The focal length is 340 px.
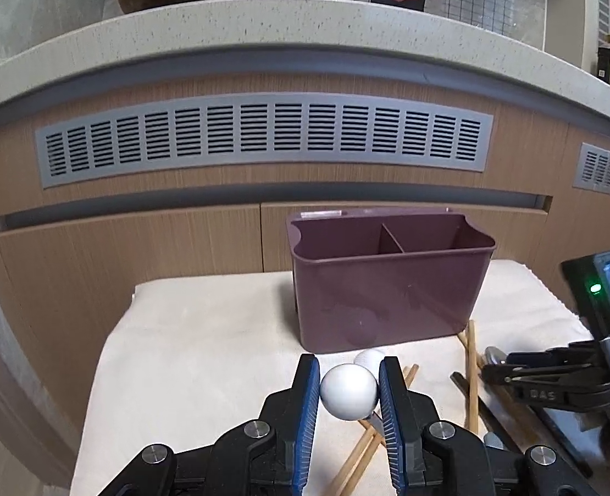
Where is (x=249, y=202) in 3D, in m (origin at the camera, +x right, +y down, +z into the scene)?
(-0.069, -0.056, 0.409)

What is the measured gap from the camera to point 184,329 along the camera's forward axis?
0.34m

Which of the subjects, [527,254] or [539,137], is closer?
[539,137]

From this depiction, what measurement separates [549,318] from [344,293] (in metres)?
0.27

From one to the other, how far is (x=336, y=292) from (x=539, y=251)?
1.385ft

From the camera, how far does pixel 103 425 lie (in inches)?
8.81

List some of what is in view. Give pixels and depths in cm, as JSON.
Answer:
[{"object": "counter", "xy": [291, 21], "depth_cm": 28.8}]

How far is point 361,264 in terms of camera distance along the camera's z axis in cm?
26.0

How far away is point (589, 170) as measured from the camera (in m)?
0.41

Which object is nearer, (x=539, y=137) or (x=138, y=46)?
(x=138, y=46)

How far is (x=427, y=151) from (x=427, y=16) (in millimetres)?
170

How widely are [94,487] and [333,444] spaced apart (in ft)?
0.64

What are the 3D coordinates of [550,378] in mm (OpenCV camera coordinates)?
(168, 88, 176)

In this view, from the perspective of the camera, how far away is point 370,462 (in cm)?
20.7

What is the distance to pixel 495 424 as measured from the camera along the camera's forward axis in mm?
221

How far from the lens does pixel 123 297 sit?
0.44 meters

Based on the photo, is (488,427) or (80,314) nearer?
(488,427)

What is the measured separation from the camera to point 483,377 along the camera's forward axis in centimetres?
26.6
